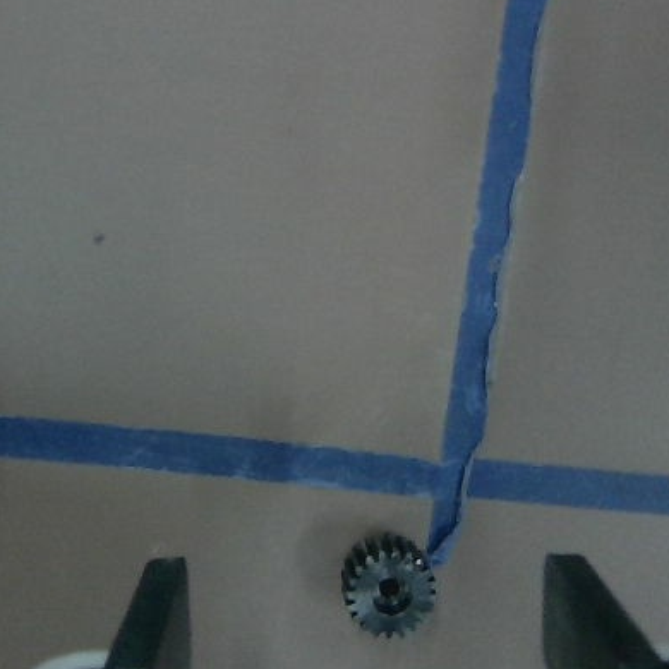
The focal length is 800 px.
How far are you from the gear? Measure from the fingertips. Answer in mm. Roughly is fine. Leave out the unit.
32

